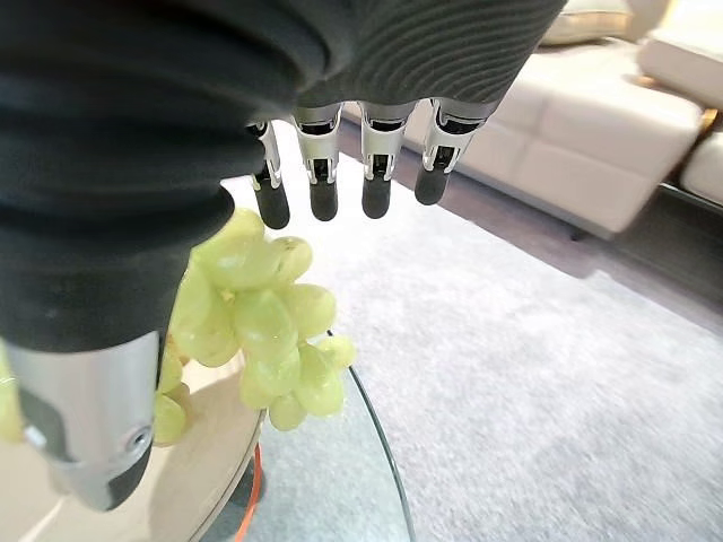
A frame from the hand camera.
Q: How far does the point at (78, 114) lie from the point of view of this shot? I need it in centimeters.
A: 4.8
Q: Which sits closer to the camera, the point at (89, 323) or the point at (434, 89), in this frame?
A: point at (89, 323)
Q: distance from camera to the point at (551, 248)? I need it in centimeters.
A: 98.6
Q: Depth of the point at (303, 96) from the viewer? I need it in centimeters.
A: 13.1
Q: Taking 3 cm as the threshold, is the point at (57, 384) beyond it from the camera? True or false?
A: true
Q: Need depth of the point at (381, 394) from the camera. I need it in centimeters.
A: 63.3
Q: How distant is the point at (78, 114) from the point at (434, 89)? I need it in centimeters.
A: 8.4
